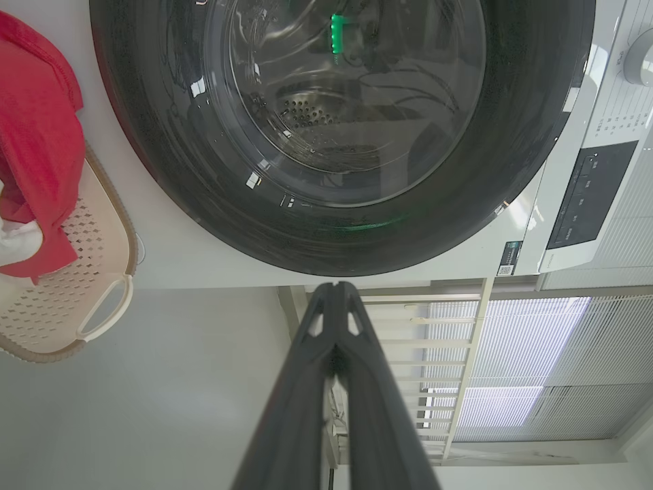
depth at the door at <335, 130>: 17.2 inches
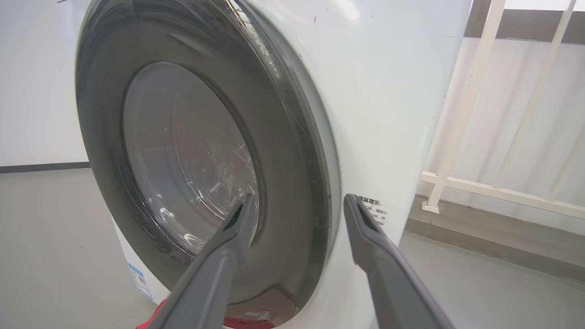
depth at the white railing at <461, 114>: 35.4 inches
